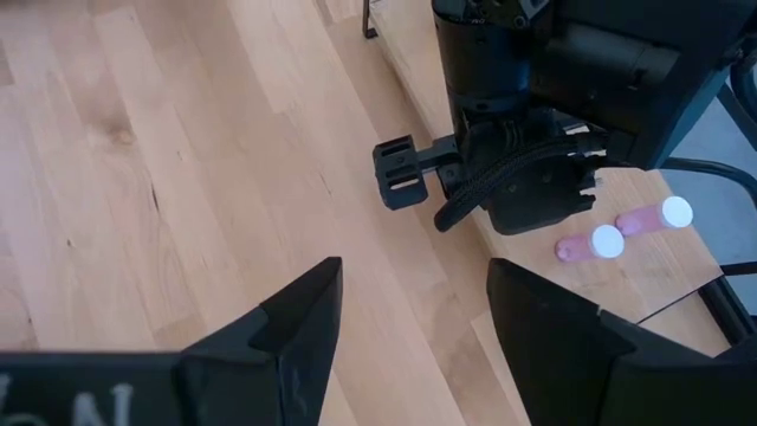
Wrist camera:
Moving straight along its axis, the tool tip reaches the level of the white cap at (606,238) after 177 millimeters.
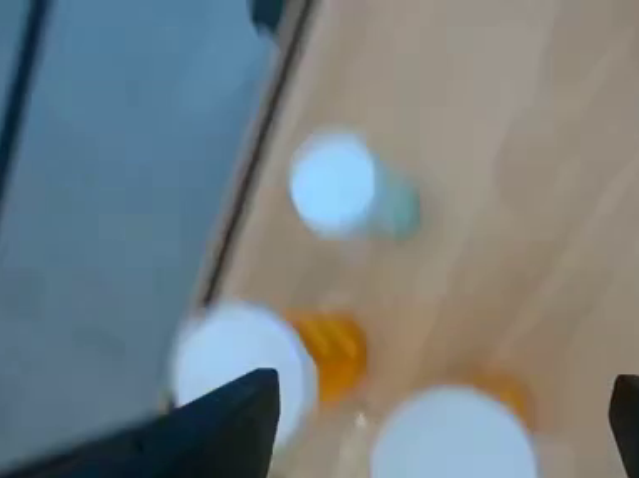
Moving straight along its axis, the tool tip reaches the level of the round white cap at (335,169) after 63 millimeters.
